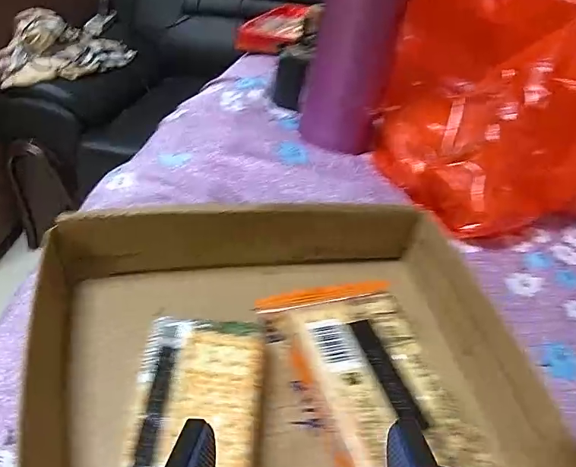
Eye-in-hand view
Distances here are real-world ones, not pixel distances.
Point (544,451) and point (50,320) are 225 mm apart.
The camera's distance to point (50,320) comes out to 183 mm.
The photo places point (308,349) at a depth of 188 mm.
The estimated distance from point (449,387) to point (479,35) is 271 mm.
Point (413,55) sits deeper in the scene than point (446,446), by 222 mm.
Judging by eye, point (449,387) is 211 mm from the camera.
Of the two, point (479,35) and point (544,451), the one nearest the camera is point (544,451).
